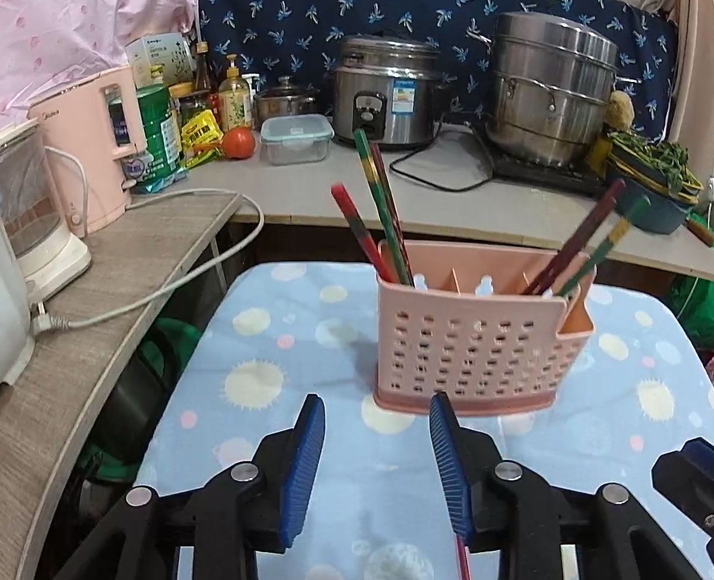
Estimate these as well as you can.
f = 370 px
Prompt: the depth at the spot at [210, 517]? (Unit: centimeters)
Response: 6.0 centimetres

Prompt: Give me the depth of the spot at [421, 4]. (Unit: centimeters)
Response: 74.5 centimetres

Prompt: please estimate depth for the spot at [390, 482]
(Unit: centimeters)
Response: 27.1 centimetres

